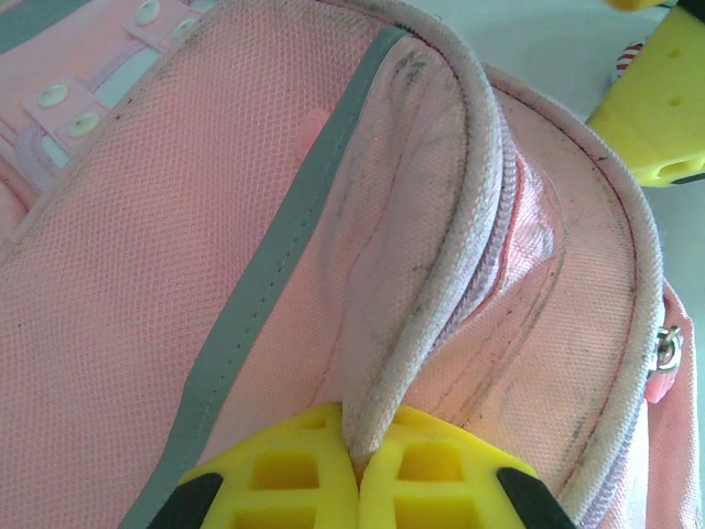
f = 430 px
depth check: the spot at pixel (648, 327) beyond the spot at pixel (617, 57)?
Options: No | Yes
No
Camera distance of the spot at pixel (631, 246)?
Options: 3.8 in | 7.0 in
3.8 in
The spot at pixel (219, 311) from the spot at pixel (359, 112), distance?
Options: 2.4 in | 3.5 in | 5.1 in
2.4 in
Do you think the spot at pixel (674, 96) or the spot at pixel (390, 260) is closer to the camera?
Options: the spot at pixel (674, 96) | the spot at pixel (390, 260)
the spot at pixel (390, 260)
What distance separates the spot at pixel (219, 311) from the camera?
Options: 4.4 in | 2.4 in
4.4 in
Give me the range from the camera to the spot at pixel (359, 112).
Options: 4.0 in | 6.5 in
4.0 in
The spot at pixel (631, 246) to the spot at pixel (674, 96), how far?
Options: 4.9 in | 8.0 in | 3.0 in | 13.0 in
3.0 in
